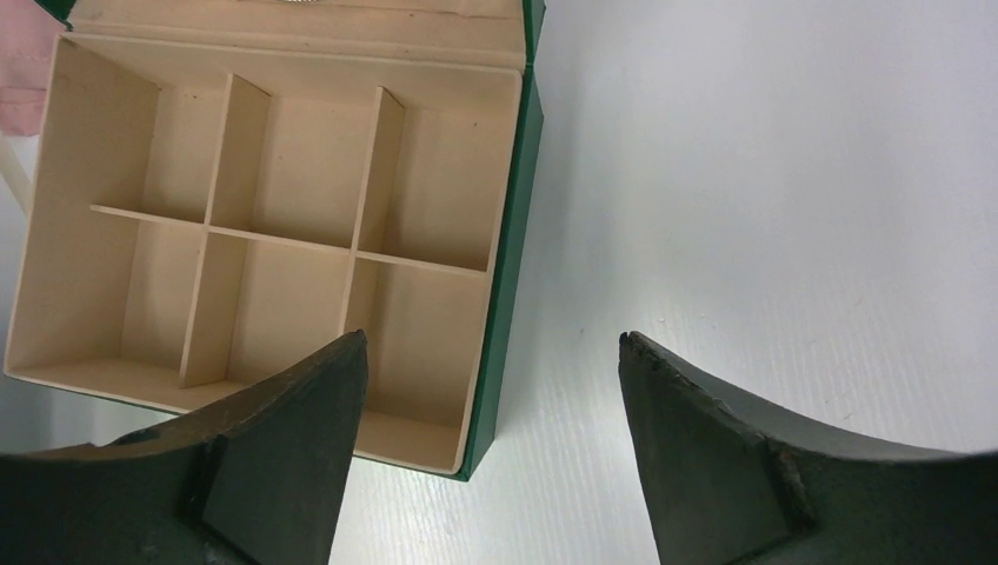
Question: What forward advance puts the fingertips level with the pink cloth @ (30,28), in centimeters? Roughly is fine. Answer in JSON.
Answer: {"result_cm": 17}

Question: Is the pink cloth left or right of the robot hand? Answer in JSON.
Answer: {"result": "left"}

